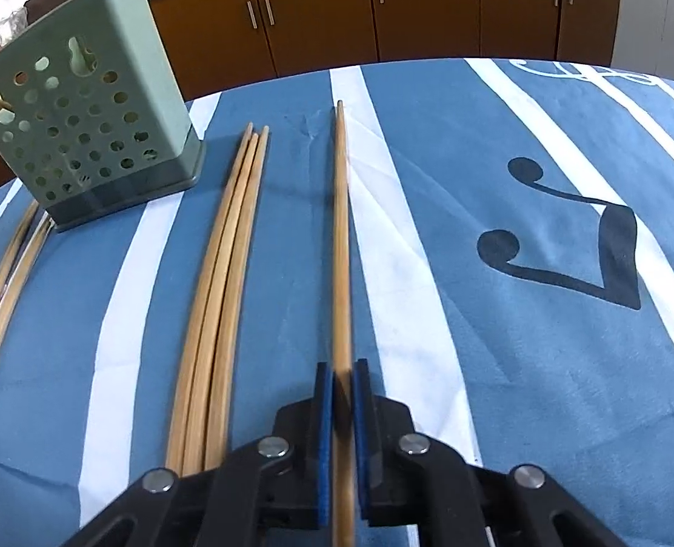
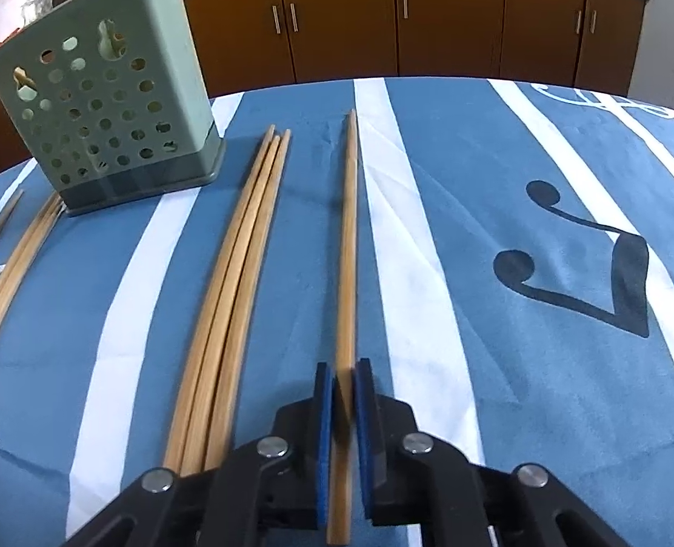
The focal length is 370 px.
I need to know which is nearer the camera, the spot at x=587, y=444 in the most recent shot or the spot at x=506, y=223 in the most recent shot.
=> The spot at x=587, y=444 in the most recent shot.
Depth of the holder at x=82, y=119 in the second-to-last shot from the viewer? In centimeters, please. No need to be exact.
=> 16 centimetres.
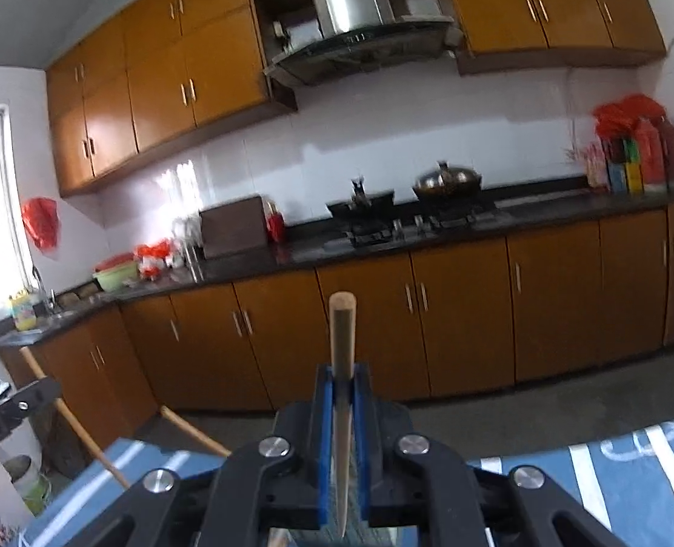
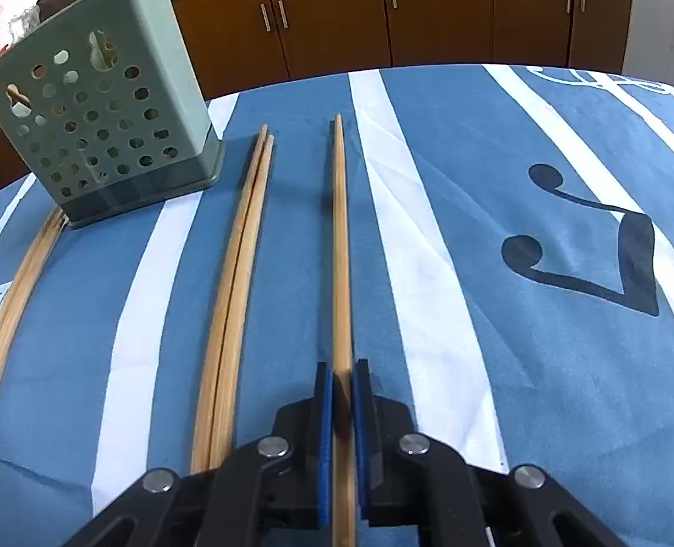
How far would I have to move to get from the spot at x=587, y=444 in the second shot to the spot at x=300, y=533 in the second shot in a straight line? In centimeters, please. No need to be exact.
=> 10 centimetres.
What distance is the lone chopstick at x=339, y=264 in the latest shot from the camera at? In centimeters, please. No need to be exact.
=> 16 centimetres.
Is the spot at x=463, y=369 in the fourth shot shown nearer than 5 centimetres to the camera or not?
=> No.
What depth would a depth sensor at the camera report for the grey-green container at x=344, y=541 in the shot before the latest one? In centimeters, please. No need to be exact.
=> 34 centimetres.
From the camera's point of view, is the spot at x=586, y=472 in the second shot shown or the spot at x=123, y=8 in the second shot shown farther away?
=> The spot at x=123, y=8 in the second shot shown.
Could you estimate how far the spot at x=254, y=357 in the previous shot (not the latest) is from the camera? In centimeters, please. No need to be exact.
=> 163 centimetres.
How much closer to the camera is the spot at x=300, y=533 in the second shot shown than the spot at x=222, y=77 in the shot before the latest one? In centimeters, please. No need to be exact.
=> 143 centimetres.
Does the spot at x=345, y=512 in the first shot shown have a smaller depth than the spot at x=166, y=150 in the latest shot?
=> Yes.
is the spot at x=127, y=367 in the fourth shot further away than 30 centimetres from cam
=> No.
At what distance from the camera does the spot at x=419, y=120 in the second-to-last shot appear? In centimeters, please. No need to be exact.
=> 175 centimetres.
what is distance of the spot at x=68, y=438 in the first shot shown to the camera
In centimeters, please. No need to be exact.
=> 12 centimetres.
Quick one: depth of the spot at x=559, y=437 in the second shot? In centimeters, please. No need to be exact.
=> 10 centimetres.
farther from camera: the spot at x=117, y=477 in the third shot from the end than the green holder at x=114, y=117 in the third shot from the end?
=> No.
